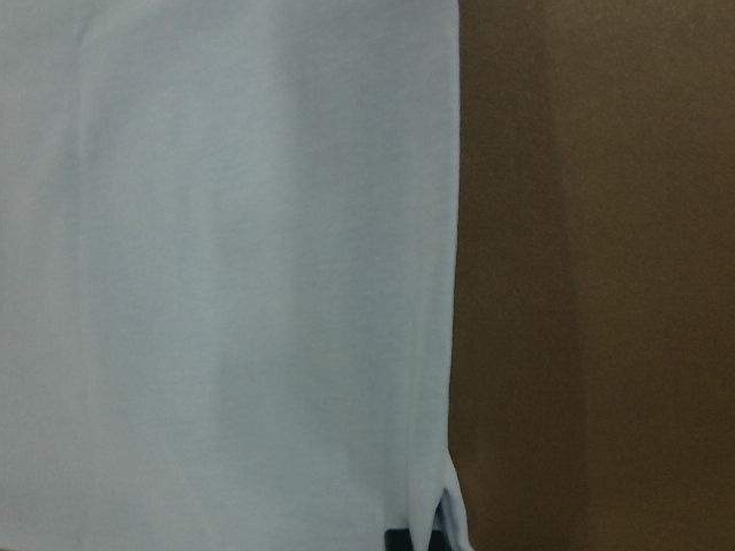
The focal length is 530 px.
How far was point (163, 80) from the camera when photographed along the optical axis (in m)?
0.195

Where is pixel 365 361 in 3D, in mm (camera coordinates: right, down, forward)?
(-1, 28, 172)

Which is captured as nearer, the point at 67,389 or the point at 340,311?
the point at 340,311

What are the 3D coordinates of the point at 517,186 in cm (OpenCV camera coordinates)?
(4.6, -2.7, 16.1)

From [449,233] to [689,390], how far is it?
80 millimetres

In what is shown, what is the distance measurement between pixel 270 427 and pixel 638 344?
0.389 ft

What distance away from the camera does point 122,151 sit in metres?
0.199

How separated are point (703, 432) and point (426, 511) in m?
0.081

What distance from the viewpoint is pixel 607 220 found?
15.4cm

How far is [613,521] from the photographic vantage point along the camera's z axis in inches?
6.02

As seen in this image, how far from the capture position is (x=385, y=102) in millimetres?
172

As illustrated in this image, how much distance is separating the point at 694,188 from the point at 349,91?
10.7cm

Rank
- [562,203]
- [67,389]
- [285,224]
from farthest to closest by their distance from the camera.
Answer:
[67,389] > [285,224] > [562,203]

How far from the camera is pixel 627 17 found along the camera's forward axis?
0.153 metres

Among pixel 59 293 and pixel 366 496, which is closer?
pixel 366 496

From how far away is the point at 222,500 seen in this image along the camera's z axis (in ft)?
0.605

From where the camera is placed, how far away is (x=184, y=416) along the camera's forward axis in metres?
0.189

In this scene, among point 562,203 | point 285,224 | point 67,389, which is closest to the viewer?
point 562,203

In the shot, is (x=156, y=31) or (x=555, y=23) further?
(x=156, y=31)

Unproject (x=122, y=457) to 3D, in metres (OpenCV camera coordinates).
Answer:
(-0.090, 0.067, 0.197)

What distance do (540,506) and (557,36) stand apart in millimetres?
140

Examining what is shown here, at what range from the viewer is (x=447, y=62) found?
0.547ft

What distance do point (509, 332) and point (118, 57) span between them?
0.173 m
